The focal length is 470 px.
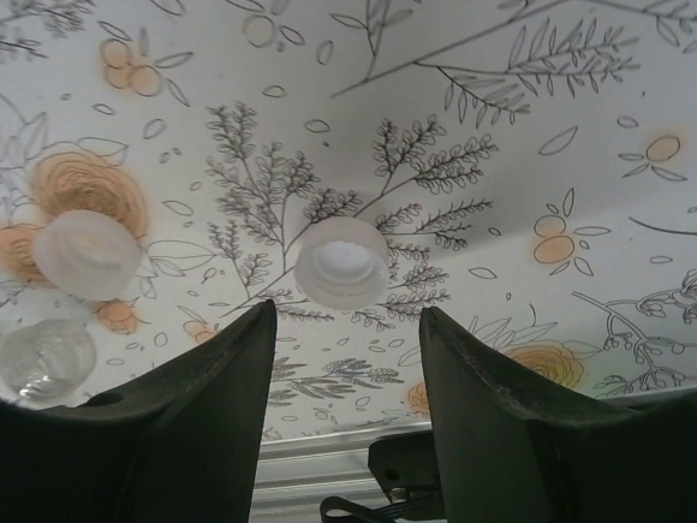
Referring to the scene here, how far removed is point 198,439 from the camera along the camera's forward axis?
0.076m

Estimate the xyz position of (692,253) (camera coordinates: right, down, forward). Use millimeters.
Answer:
(112, -3, 152)

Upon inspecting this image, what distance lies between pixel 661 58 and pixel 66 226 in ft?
0.606

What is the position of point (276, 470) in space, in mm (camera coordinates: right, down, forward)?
(-40, 116, 264)

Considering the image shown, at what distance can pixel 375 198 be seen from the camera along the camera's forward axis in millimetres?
150

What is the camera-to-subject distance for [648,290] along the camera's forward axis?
163 millimetres

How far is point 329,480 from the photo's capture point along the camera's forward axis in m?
0.267

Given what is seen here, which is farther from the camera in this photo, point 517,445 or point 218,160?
point 218,160

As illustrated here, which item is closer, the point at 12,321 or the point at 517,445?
the point at 517,445

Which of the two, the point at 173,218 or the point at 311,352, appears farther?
the point at 311,352

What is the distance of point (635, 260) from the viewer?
15.6 centimetres

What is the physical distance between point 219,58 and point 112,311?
119 millimetres

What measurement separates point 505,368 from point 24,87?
0.495 ft

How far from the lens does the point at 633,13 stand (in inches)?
4.38

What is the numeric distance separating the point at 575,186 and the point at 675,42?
4.3cm

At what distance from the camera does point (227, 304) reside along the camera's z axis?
0.607 ft

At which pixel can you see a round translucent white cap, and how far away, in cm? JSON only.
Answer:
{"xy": [343, 262], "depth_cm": 16.3}

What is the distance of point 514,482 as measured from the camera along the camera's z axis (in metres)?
0.062
